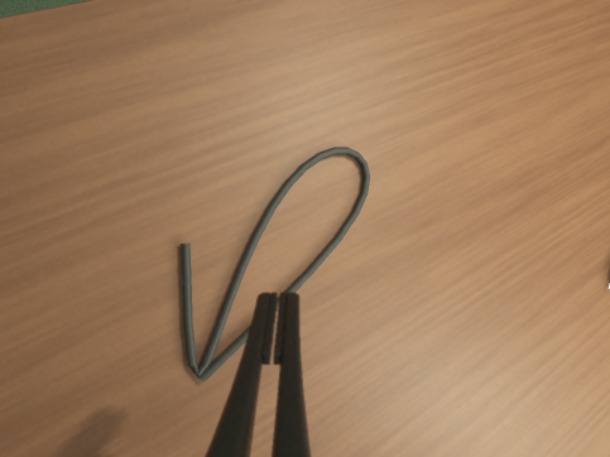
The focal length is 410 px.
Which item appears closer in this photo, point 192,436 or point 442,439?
point 192,436

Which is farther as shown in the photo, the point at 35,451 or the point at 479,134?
the point at 479,134

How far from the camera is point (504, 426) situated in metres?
0.313

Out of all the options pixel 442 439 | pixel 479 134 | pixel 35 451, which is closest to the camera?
pixel 35 451

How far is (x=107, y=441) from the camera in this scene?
0.704 ft

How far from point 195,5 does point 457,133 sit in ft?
0.670

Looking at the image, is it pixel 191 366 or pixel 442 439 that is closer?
pixel 191 366

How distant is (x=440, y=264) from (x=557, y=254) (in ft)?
0.404

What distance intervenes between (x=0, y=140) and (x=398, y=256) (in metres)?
0.240

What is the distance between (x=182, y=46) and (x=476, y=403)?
1.032 ft

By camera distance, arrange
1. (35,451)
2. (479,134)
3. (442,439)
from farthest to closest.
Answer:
(479,134) → (442,439) → (35,451)

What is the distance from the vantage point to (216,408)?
23.6 cm

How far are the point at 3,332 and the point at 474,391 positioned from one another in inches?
11.73

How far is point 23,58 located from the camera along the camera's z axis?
0.211m

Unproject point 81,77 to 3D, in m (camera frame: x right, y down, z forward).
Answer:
(-0.119, -0.081, 0.221)

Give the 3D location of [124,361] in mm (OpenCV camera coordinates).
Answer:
(-95, 70, 220)

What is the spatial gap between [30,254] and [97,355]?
61 millimetres

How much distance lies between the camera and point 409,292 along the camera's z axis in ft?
0.950

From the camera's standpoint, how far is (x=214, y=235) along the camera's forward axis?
0.241 meters

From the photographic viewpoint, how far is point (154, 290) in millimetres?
228

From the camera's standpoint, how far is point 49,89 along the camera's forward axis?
0.705ft

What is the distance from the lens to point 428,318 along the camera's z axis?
0.294 metres

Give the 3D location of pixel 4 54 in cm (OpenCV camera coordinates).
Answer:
(-15.1, -8.8, 20.8)
